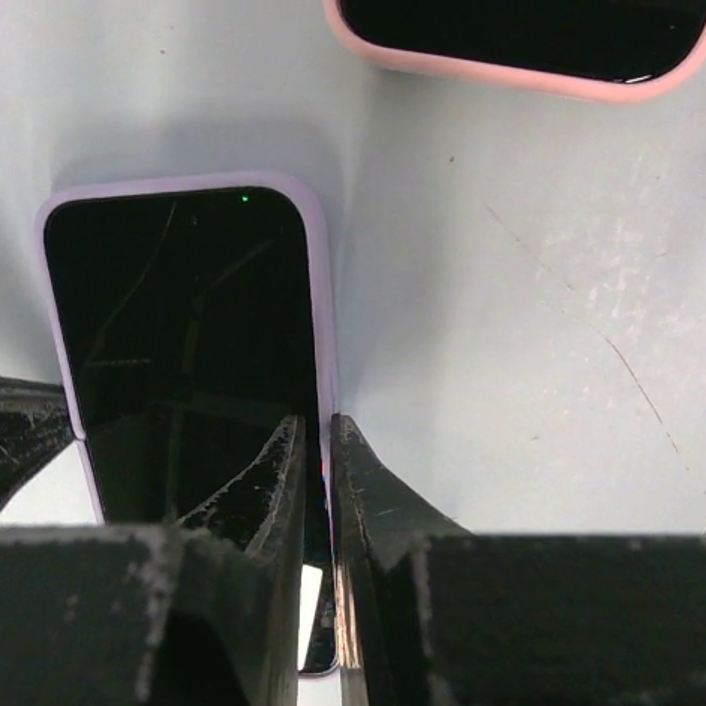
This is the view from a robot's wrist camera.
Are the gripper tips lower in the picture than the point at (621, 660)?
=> no
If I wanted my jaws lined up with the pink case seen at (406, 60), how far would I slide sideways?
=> 2.0 centimetres right
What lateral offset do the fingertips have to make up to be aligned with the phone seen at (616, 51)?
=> 5.9 centimetres right
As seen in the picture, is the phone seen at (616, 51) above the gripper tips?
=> yes
